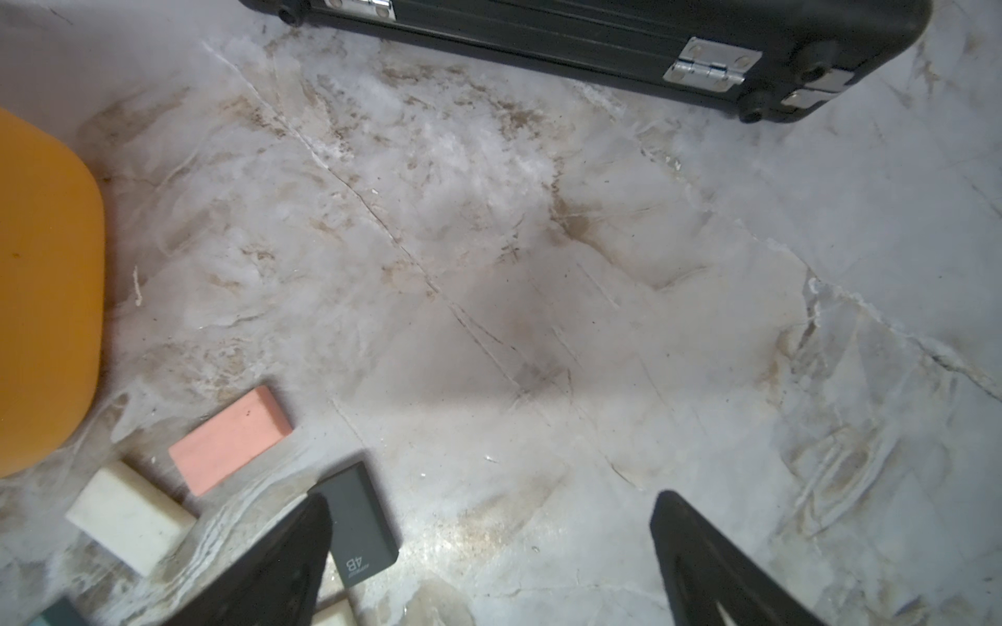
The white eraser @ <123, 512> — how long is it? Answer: 0.05 metres
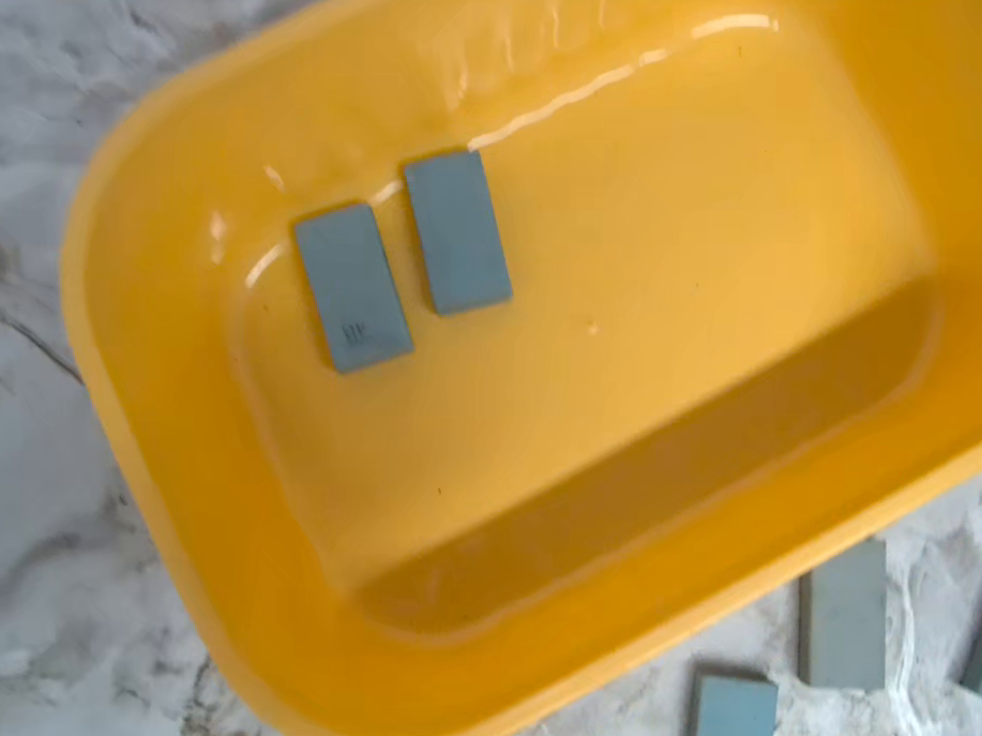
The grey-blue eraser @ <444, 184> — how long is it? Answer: 0.05 metres
